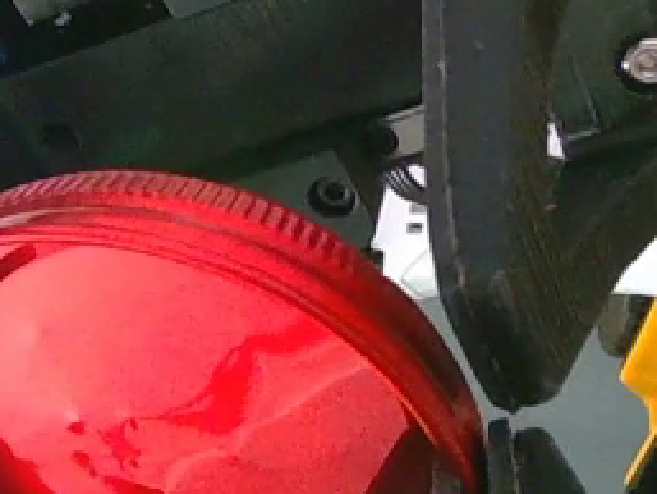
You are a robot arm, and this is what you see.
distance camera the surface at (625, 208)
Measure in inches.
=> Close to 4.7 inches.
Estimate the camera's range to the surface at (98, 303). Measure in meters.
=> Around 0.100 meters.
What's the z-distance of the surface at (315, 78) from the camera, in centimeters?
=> About 15.8 centimeters from the camera.
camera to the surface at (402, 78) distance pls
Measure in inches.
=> The depth is 6.1 inches.
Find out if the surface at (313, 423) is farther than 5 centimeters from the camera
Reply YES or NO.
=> YES
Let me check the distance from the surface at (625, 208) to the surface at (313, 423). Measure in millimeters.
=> Estimated: 46 millimeters.
